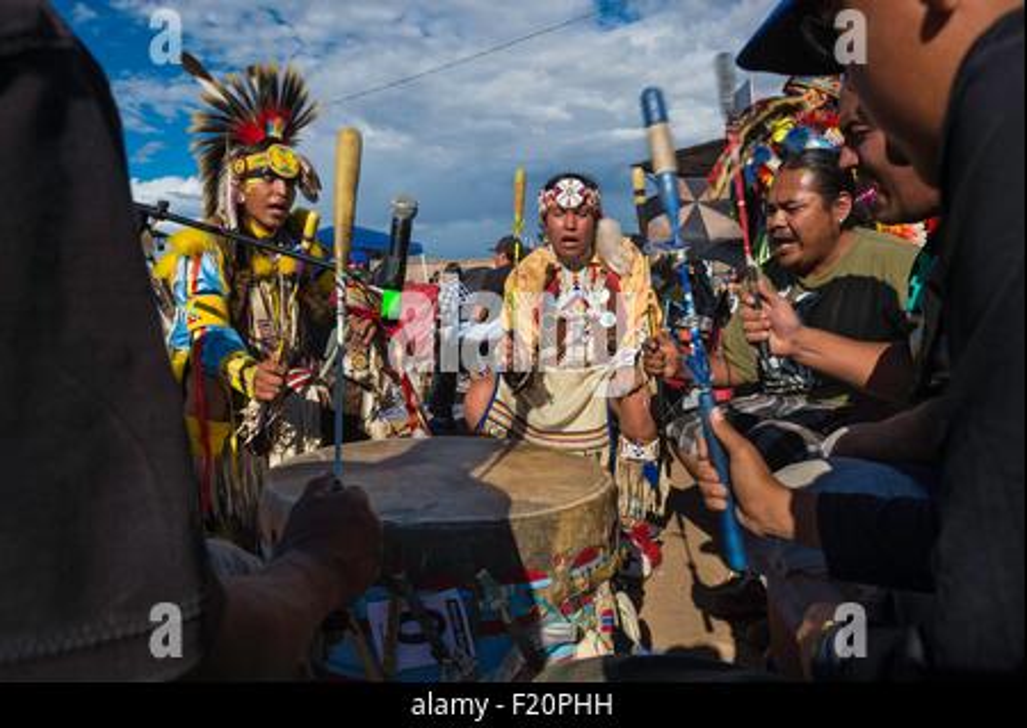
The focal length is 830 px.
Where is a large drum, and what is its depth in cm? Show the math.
Position in the image: (471, 557)
Opposite edges: (265, 535), (612, 571)
Size in the image = √((612 − 265)² + (571 − 535)²) = 349 px
Physical size ≈ 62.1 cm
Depth = focal length × physical size / size in the image = 830 × 62.1 / 349 = 147.7 cm
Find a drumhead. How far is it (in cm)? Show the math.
Position in the image: (468, 507)
Opposite edges: (268, 484), (615, 521)
Size in the image = √((615 − 268)² + (521 − 484)²) = 349 px
Physical size ≈ 65.2 cm
Depth = focal length × physical size / size in the image = 830 × 65.2 / 349 = 155.1 cm
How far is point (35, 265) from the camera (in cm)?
78.3
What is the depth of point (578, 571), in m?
1.55
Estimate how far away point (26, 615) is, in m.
0.79
